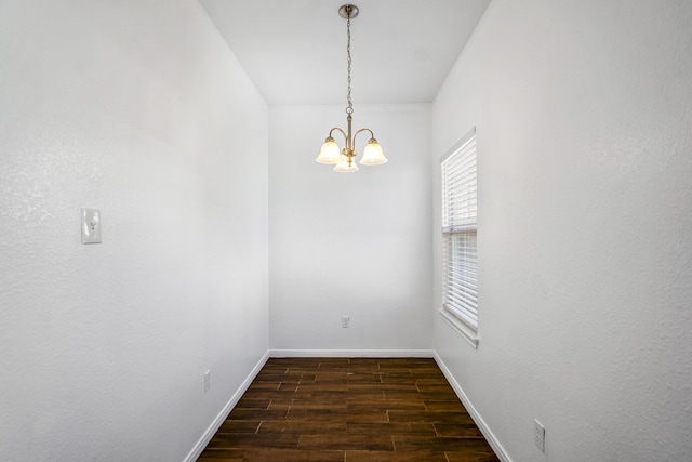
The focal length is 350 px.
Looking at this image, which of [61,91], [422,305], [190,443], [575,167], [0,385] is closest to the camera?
[0,385]

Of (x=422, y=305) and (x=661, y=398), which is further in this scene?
(x=422, y=305)

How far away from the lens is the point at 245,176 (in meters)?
3.06

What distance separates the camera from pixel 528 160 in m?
1.70

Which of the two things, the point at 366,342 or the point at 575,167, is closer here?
the point at 575,167

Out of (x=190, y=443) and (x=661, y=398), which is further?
(x=190, y=443)

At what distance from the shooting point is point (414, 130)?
3.79 meters

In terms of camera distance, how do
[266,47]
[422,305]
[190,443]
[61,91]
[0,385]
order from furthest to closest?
[422,305] → [266,47] → [190,443] → [61,91] → [0,385]

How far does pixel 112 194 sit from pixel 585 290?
5.93 feet

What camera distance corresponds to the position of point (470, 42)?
2521 mm

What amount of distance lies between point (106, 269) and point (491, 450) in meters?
2.29

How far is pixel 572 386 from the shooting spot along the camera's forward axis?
134 cm

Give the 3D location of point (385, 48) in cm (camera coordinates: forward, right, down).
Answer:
(264, 30, -139)

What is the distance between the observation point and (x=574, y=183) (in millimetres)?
1325

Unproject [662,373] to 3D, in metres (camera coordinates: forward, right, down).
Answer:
(0.95, 0.86, 0.39)

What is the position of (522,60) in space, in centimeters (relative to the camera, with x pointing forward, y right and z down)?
(174, 88, -85)

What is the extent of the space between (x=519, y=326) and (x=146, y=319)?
1.80 metres

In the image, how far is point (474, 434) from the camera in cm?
230

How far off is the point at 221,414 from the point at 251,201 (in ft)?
5.70

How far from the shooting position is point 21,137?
0.97 metres

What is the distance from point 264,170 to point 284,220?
57cm

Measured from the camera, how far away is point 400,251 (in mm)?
3785

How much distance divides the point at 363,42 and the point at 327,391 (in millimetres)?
2780
